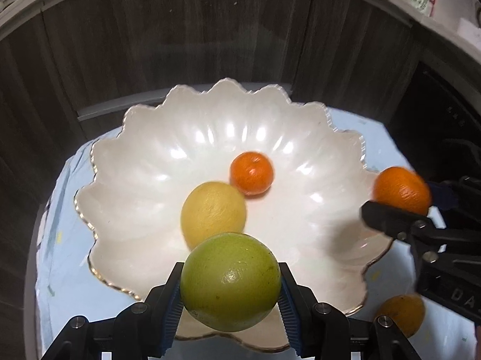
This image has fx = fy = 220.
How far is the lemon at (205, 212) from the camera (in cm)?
17.1
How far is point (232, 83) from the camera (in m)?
0.241
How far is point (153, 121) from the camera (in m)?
0.222
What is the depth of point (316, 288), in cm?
16.4
